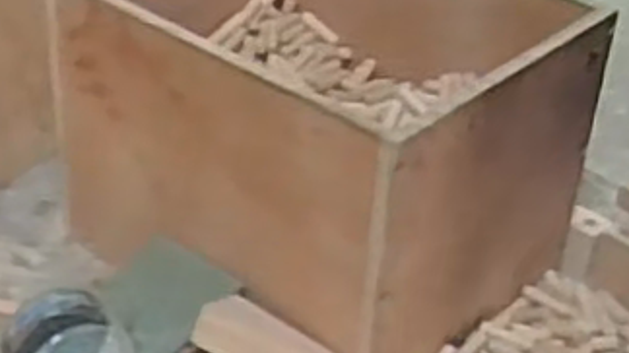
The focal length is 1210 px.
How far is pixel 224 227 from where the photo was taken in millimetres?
863

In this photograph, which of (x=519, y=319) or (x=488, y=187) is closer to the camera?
(x=488, y=187)

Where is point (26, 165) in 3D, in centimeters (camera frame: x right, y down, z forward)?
(-26.3, -1.0, 109.1)

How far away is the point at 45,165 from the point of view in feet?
3.583

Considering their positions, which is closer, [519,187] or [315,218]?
[315,218]

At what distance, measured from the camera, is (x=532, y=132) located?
0.864 meters

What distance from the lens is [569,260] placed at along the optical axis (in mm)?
999

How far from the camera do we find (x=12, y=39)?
1.021 m

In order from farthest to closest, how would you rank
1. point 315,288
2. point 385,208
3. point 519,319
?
point 519,319, point 315,288, point 385,208

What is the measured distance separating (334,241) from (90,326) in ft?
0.635

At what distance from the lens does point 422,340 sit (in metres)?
0.873

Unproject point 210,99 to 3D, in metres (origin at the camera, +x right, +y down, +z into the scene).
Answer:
(-0.071, -0.052, 0.821)

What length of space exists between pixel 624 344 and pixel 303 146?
32.1 centimetres

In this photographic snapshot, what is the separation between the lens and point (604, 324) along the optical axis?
3.101 feet

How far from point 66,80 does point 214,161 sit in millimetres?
164

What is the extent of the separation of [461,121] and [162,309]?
252 millimetres

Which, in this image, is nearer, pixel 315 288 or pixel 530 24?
pixel 315 288

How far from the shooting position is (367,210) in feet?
2.466

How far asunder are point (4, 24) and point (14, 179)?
0.153 metres

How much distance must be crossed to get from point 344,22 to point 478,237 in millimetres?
289

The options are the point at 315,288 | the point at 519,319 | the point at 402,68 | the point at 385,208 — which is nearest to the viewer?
the point at 385,208

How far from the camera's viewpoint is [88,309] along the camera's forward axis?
85.2 centimetres

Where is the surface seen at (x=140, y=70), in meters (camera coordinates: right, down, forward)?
(-0.123, -0.075, 0.854)
